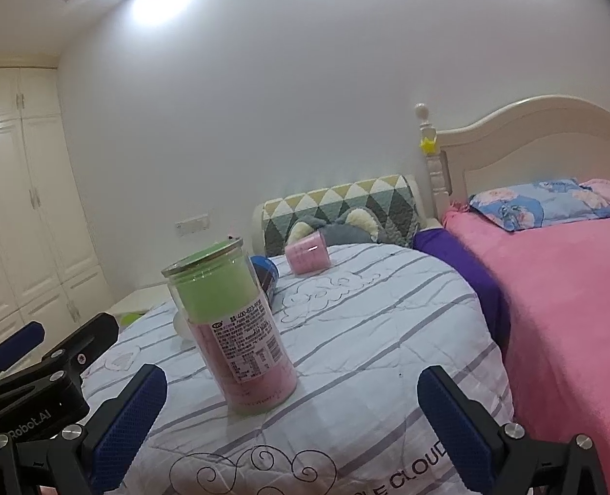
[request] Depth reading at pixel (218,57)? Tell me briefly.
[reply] Approximately 4.3 feet.
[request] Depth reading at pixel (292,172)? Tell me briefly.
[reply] Approximately 4.7 feet.
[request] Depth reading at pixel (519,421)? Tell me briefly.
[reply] Approximately 1.5 feet.
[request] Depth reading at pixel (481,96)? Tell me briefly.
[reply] Approximately 3.6 feet.
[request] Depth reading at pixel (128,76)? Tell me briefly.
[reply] Approximately 4.7 feet.
